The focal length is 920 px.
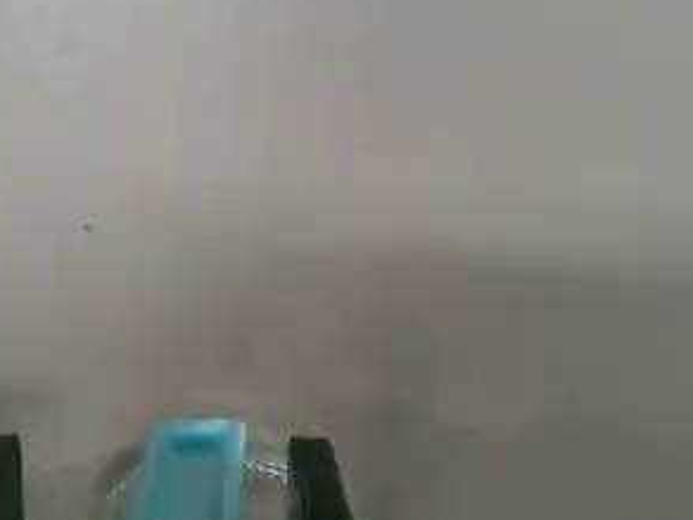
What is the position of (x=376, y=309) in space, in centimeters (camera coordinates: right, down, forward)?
(0.7, 1.3, 26.0)

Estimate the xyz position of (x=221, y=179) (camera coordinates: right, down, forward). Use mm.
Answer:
(-34, -22, 249)

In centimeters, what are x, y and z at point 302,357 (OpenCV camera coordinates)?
(-1.3, 2.7, 26.0)

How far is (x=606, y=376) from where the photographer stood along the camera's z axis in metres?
0.27

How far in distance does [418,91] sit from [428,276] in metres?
0.05

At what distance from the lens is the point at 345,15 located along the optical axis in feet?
0.81

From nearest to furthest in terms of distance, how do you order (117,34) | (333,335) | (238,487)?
(238,487) < (117,34) < (333,335)

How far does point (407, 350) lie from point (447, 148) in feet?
0.19

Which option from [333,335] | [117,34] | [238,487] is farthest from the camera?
[333,335]

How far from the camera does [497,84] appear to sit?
0.829 feet

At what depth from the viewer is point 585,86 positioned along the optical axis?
25.5 cm

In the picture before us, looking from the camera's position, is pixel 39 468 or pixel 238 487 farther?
pixel 39 468

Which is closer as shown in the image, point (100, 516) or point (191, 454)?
point (191, 454)

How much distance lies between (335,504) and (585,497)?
0.538ft

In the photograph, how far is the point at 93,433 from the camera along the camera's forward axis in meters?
0.26

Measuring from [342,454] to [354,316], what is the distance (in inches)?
1.56

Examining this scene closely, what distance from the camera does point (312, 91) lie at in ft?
0.81

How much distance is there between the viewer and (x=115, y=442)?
0.26 m

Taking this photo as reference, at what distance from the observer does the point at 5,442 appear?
0.16m

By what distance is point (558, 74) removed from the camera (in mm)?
254

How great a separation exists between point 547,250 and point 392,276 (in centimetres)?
4.2

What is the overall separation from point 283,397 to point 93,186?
0.260ft

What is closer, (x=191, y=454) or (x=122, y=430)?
(x=191, y=454)
